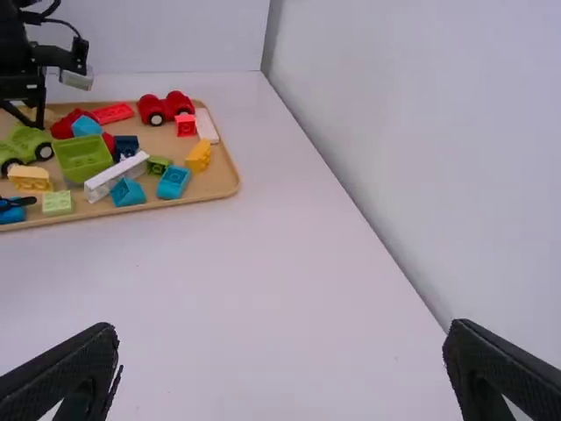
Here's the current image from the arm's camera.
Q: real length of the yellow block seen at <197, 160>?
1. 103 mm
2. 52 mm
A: 2
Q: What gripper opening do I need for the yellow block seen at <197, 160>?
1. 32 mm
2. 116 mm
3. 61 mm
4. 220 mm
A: 1
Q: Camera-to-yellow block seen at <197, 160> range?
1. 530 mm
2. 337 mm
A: 1
